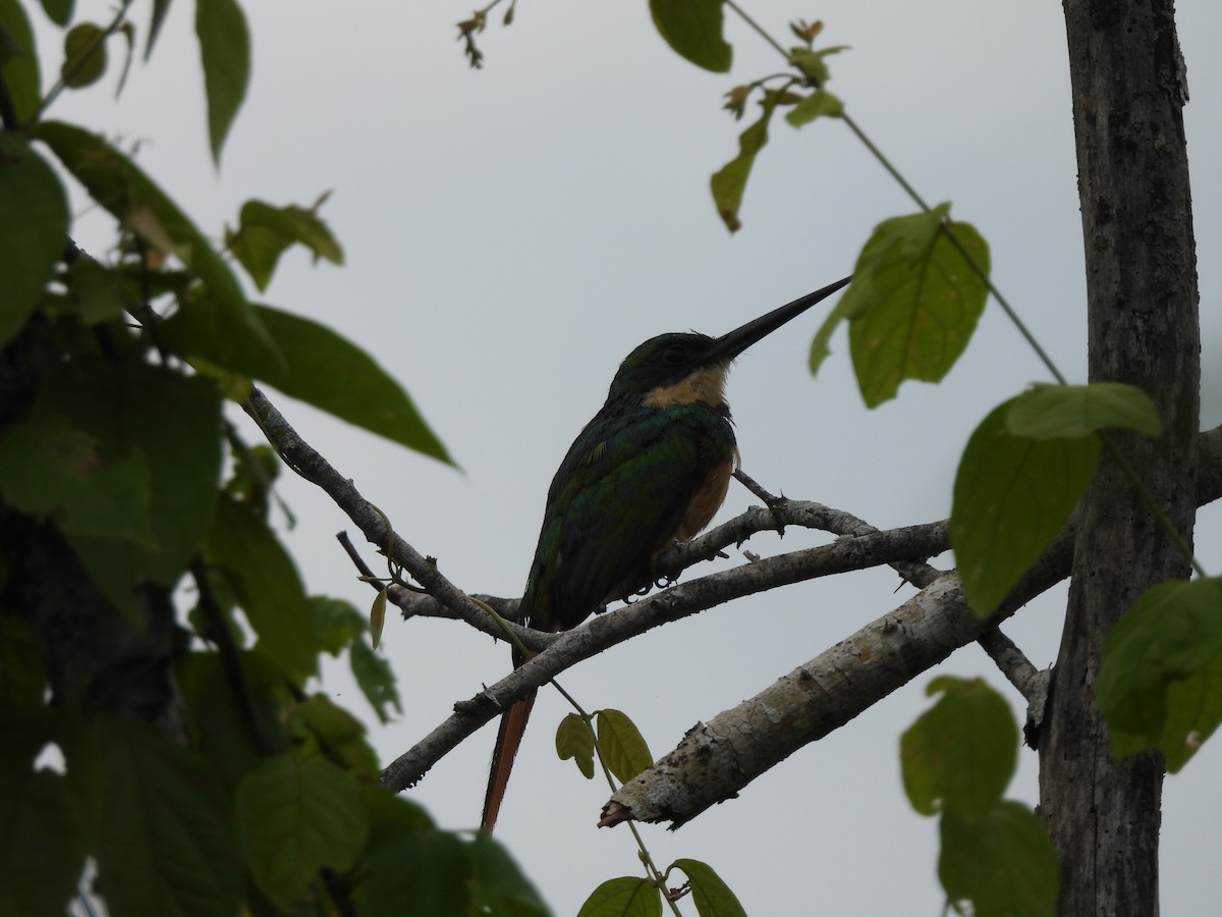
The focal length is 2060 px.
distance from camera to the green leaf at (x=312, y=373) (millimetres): 587
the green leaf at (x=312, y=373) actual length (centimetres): 8.8
